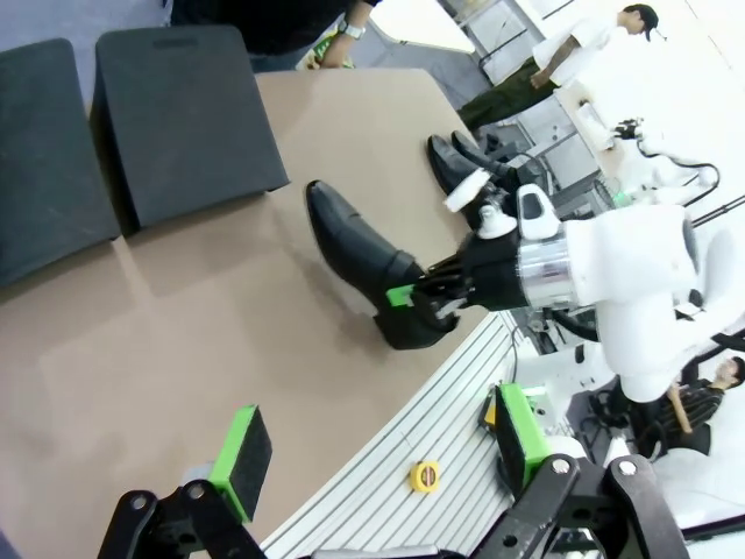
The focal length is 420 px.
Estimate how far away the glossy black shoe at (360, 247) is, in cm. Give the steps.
Real size ≈ 26.5 cm
Opposite edges: (312, 183), (434, 344)
Size in pixels = √((434 − 312)² + (344 − 183)²) = 202 px
Depth = focal length × real size / size in pixels = 420 × 26.5 / 202 = 55.1 cm
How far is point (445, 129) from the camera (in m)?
0.987
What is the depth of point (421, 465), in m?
0.741
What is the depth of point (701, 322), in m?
0.393
